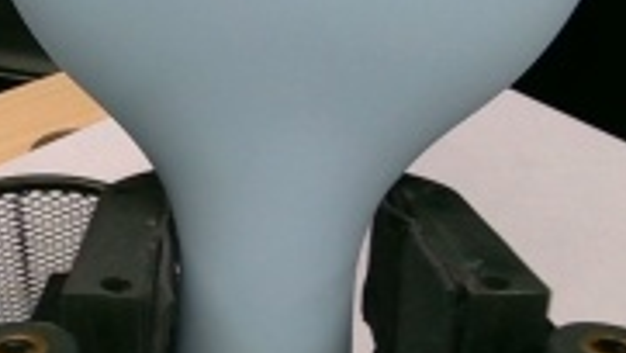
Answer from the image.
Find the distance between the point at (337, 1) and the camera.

8.7 cm

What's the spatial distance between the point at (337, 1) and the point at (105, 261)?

3.9 cm

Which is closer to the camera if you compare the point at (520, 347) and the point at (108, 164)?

the point at (520, 347)

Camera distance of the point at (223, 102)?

8.7 cm

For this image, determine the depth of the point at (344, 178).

8.9 cm

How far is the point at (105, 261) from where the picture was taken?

7.8 cm

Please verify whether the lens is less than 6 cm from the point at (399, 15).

nope

